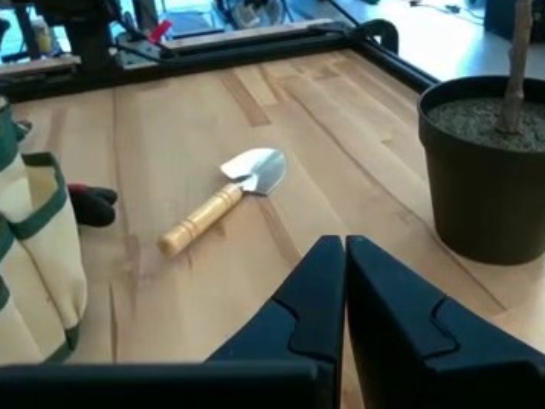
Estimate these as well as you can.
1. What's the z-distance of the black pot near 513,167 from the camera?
27.7 cm
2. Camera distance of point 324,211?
40.1 cm
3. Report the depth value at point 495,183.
29.0 cm
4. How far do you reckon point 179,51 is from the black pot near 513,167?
56.0 cm
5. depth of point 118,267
36.4 cm
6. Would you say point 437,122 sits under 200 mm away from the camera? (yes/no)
no
